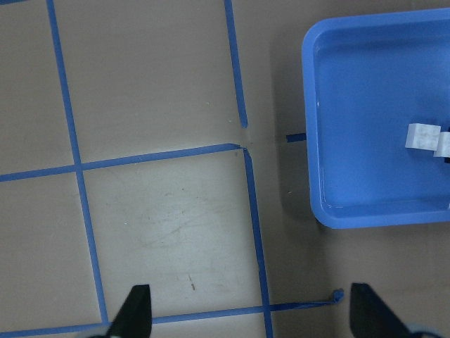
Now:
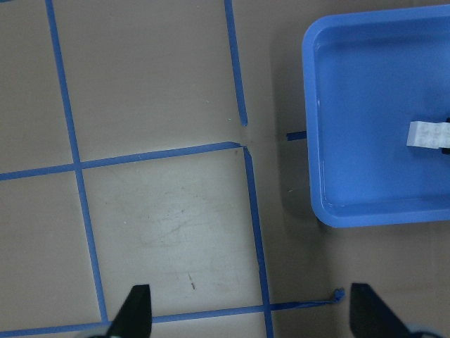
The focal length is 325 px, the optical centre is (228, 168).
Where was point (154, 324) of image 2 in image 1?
[154, 324]
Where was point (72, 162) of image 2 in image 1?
[72, 163]
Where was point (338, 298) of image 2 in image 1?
[337, 299]
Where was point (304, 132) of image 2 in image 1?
[303, 133]
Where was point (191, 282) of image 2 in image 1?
[191, 282]
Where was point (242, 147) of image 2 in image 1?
[242, 149]
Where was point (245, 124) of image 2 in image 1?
[245, 125]
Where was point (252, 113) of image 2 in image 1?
[252, 114]
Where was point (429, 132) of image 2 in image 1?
[427, 134]
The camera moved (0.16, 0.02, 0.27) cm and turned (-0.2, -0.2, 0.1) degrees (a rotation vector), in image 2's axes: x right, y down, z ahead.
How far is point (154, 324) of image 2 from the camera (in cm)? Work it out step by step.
Same point in image 1: (154, 324)
Lens distortion: small
With the camera's turn undone = (154, 324) rotated by (0.2, 0.2, -0.1) degrees = (156, 323)
Parallax in x = 156 - 154 = 2 px, too small to triangulate
Depth by eye: about 48.3 cm
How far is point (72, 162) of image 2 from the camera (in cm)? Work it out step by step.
Same point in image 1: (72, 163)
Lens distortion: small
With the camera's turn undone = (72, 163) rotated by (0.2, 0.2, -0.1) degrees = (73, 162)
Parallax in x = 73 - 72 = 1 px, too small to triangulate
Depth by eye: about 46.4 cm
